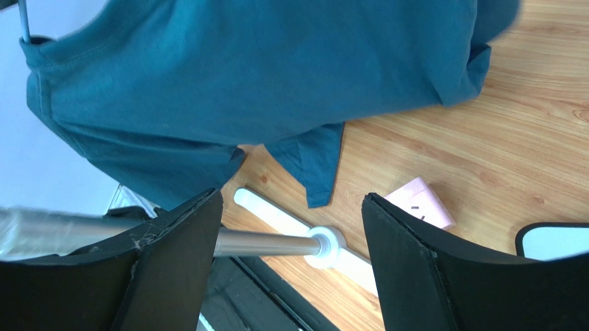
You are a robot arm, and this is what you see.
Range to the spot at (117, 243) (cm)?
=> It's about 8.2 centimetres away.
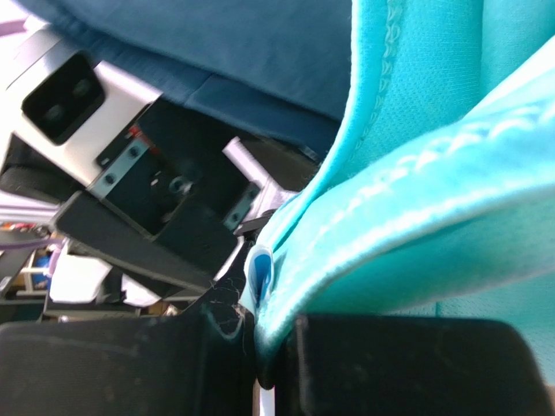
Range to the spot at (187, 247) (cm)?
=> It's about 19.7 centimetres away.
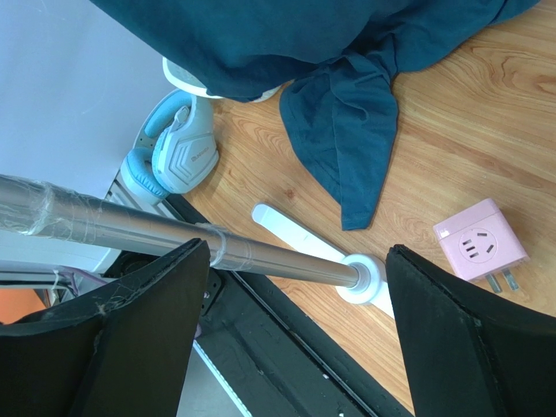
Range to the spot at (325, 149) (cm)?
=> It's about 49.4 centimetres away.
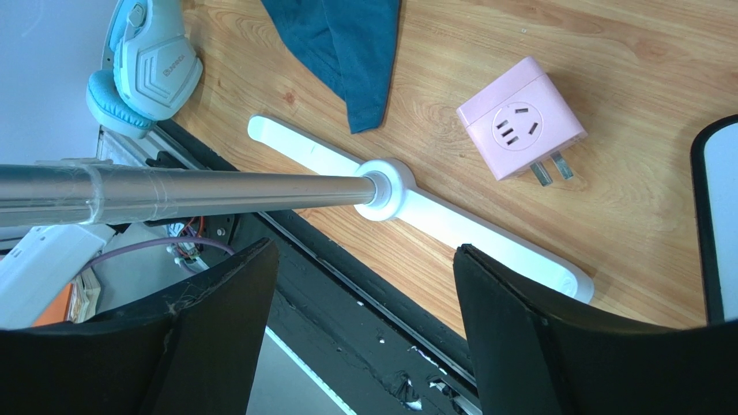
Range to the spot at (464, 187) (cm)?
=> It's about 32.2 centimetres away.
